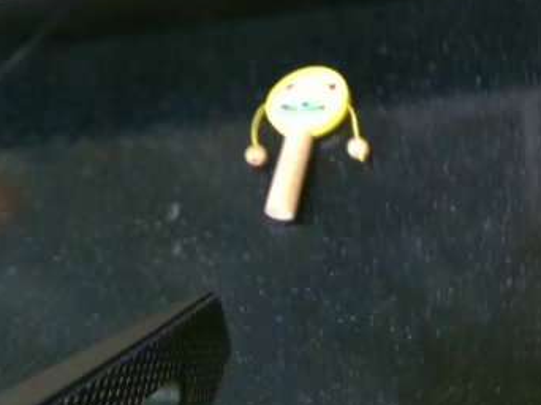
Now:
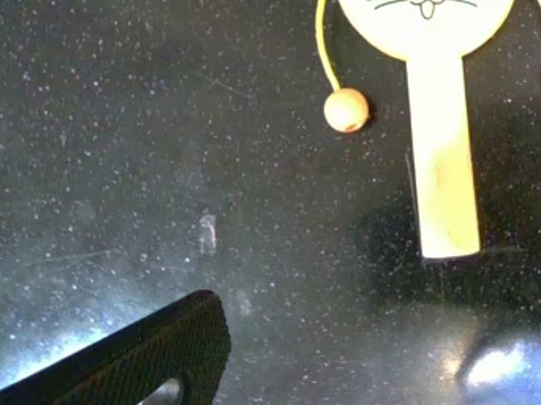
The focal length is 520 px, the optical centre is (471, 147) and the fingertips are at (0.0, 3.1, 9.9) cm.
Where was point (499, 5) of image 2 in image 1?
[332, 114]
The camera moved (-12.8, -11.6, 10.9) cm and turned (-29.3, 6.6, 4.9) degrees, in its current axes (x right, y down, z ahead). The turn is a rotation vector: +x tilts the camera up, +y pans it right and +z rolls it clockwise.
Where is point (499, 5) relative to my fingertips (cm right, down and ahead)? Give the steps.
In image 1: (332, 114)
Lens distortion: small
Without the rotation = (332, 114) rotated by (29.3, -6.6, -4.9) degrees = (215, -179)
Parallax in x = 215 - 499 = -284 px
Pixels from centre = 215 - 471 = -256 px
Depth = (focal length * move right - pixels from centre * move ahead) / parallax = (520 * (-12.8) - (-256) * 10.9) / (-284) = (-6656 - (-2790.4)) / (-284) = -3865.6 / (-284) = 13.6 cm
Right of the camera = (x - centre x) * depth / focal length = (499 - 471) * 13.6 / 520 = 0.7 cm
Down from the camera = (y - centre y) * depth / focal length = (5 - 147) * 13.6 / 520 = -3.7 cm
Offset = (right, down, depth) - fingertips = (0.7, -3.7, 13.6) - (0.0, 3.1, 9.9) = (0.7, -6.8, 3.7) cm
Is that point where the fingertips would close? no
